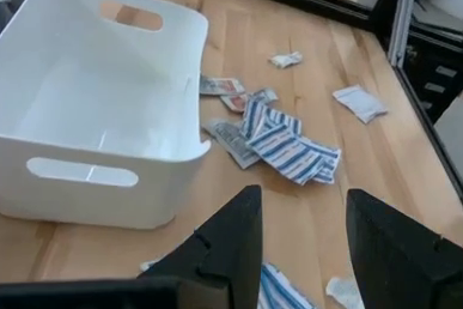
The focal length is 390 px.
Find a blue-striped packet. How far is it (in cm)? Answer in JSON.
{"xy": [279, 146], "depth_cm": 36.9}
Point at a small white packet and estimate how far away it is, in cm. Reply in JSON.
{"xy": [282, 60], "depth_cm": 51.1}
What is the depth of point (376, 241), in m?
0.083
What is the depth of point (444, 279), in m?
0.060
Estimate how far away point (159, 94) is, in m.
0.376
